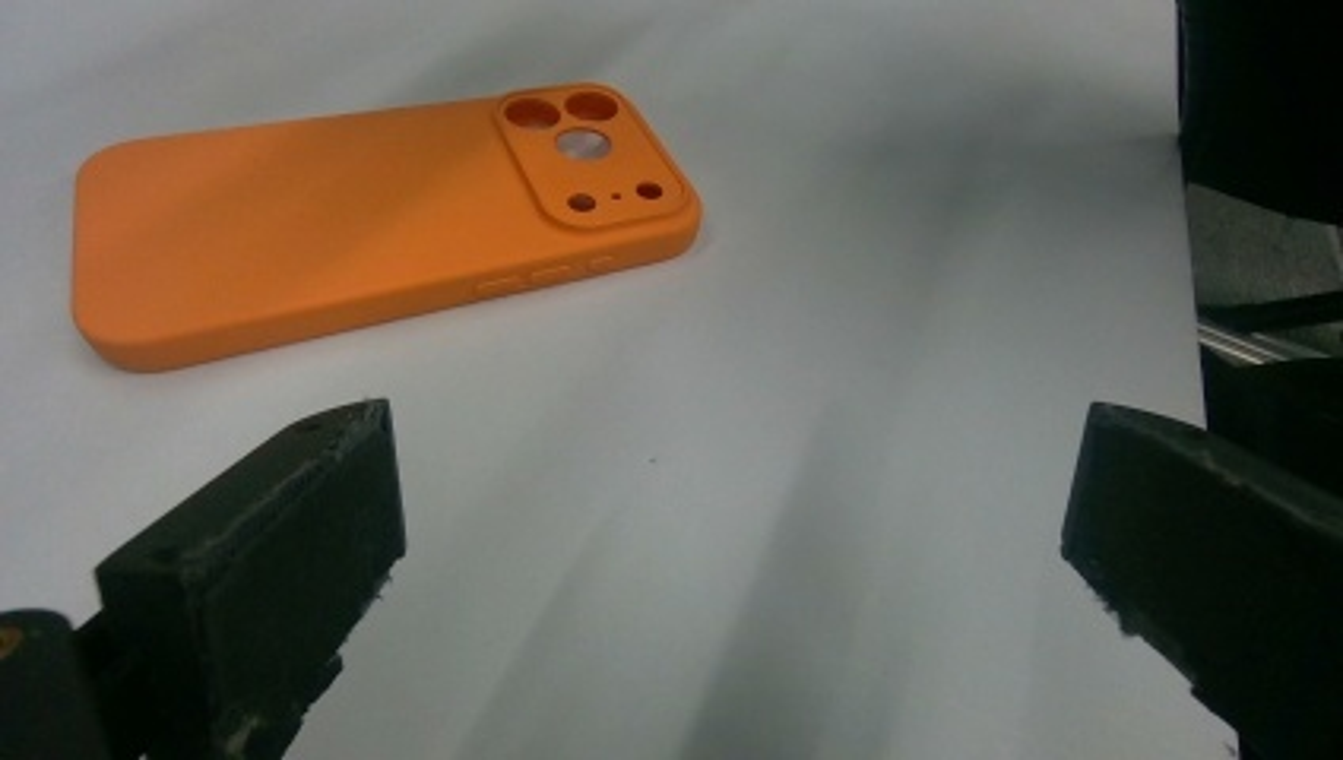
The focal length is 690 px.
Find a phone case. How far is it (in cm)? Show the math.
Position in the image: (346, 223)
Edge pixels: (73, 264), (689, 185)
Span in pixels = √((689 - 73)² + (264 - 185)²) = 621 px
True span ≈ 15.0 cm
Distance = focal length × true span / span in pixels = 690 × 15.0 / 621 = 16.7 cm
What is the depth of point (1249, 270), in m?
1.710
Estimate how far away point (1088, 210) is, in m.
0.249
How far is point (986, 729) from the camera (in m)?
0.132
